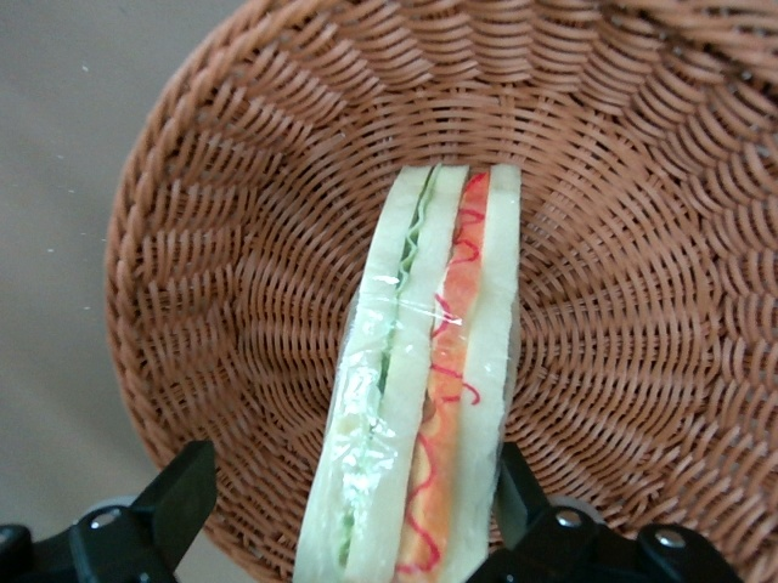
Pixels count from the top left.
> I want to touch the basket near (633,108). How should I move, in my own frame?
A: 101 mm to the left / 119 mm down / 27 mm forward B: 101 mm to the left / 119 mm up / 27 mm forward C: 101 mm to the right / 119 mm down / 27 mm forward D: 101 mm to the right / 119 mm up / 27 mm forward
D
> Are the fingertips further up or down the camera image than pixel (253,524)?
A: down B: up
B
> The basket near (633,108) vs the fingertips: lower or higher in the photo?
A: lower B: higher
B
